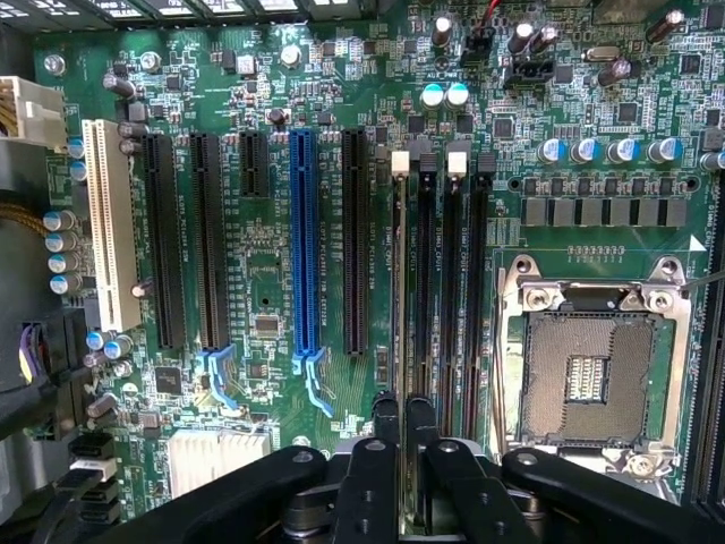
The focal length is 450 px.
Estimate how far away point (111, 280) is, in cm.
18.1
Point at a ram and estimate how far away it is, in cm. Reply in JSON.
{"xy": [400, 283], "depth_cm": 17.7}
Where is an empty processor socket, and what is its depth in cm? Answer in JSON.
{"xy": [588, 375], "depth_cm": 18.4}
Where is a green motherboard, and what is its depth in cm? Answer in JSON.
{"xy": [272, 283], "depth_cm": 19.1}
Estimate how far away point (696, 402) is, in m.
0.181
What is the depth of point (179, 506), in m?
0.081
